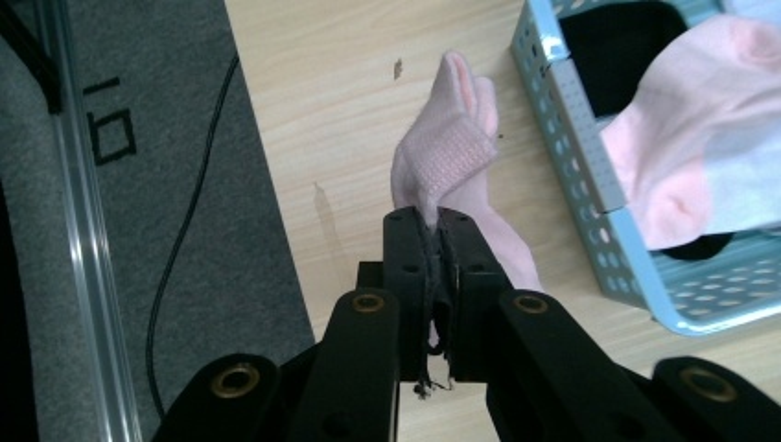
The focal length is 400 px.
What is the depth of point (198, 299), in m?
0.93
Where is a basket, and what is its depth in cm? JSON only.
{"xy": [704, 297], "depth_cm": 21.3}
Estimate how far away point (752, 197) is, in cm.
24.5
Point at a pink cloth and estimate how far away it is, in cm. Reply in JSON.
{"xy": [708, 89], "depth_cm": 22.8}
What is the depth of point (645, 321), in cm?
26.2
